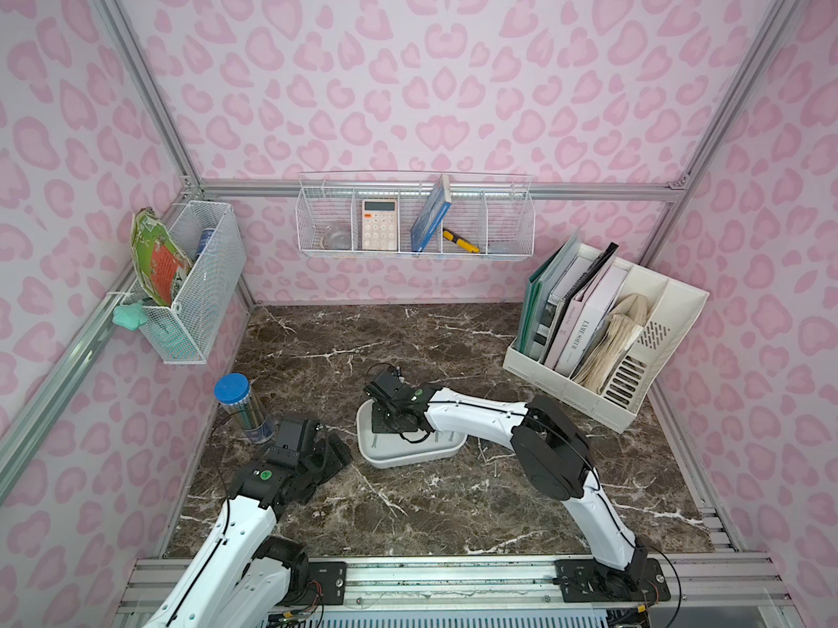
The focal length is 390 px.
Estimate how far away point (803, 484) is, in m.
0.712
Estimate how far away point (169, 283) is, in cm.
79.6
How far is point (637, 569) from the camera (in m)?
0.641
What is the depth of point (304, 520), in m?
0.825
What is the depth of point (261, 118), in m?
0.864
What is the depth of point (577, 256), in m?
0.983
